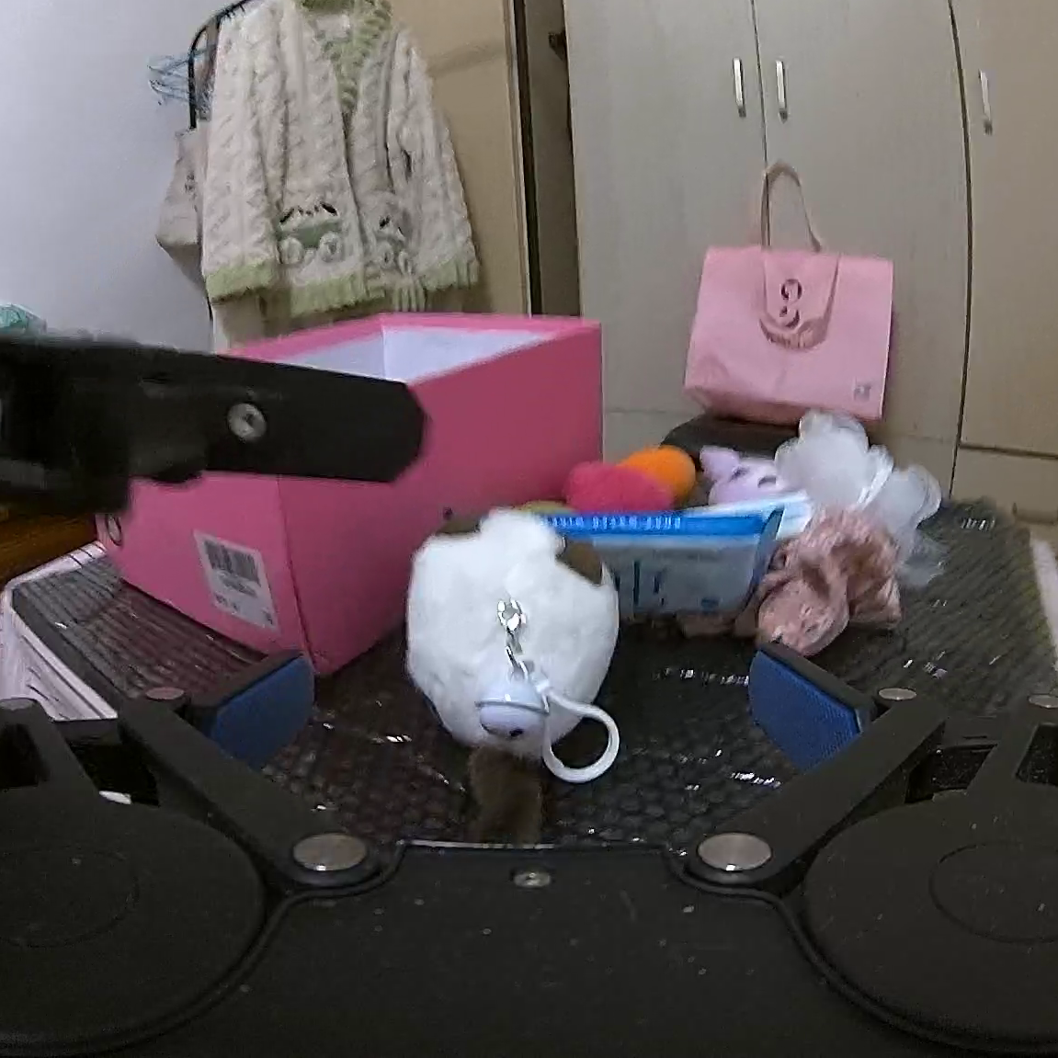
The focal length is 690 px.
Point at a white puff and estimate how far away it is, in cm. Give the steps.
Location: (460, 574)
Edge pixels: (407, 611), (612, 652)
Size in pixels = sqrt((612 - 407)^2 + (652 - 611)^2) = 209 px
Actual size: about 7.0 cm
Distance from the camera = focal length * actual size / size in pixels = 690 * 7.0 / 209 = 23.1 cm
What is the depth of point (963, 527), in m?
0.358
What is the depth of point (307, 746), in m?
0.237
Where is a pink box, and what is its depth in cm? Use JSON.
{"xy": [272, 562], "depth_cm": 25.8}
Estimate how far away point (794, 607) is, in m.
0.262
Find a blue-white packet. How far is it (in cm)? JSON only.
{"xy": [670, 562], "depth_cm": 26.2}
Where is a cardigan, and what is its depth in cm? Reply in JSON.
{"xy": [334, 192], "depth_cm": 107.9}
